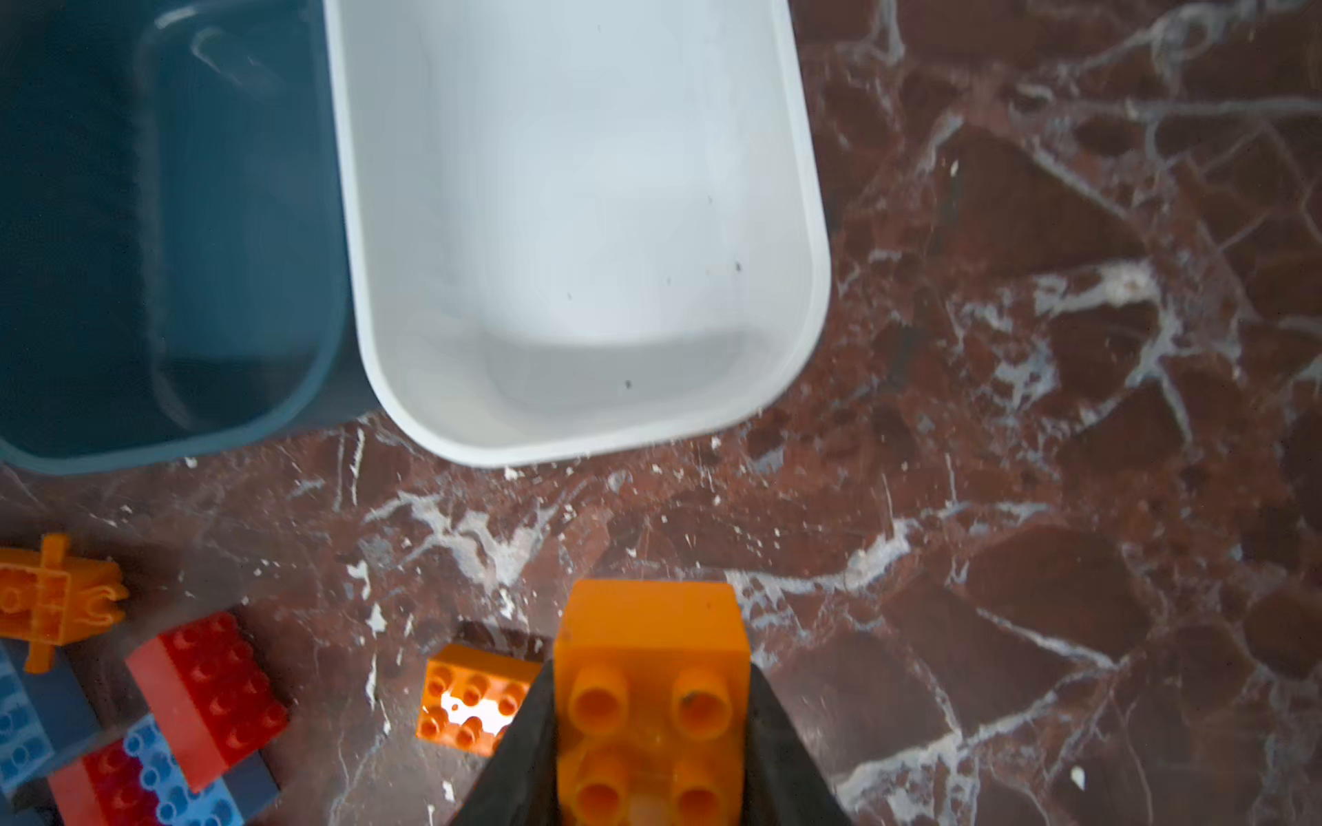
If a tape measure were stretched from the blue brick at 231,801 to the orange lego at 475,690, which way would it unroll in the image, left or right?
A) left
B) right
B
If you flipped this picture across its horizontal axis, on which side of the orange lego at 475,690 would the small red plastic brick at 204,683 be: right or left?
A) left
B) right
A
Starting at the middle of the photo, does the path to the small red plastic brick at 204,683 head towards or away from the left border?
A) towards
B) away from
A
